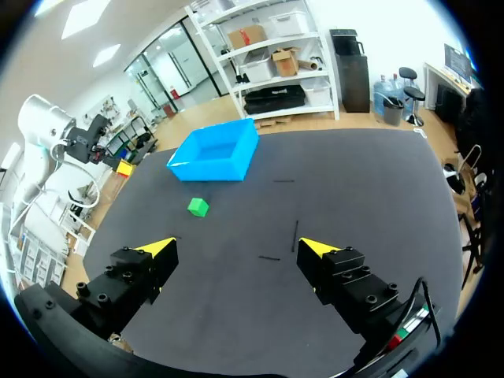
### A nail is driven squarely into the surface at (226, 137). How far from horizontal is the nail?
5 degrees

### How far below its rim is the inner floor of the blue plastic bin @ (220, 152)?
7 cm

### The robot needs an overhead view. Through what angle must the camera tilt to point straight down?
44 degrees

